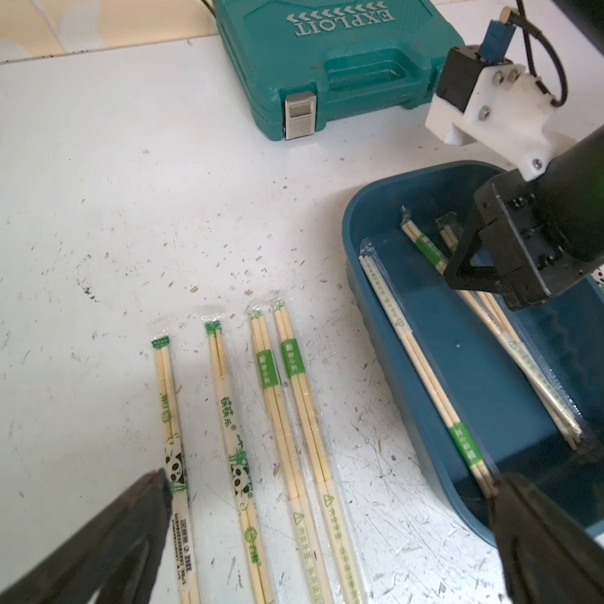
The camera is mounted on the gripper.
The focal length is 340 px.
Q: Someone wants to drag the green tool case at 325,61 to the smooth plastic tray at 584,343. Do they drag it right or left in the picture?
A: right
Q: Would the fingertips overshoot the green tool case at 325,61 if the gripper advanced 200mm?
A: no
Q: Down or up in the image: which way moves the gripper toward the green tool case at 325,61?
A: up
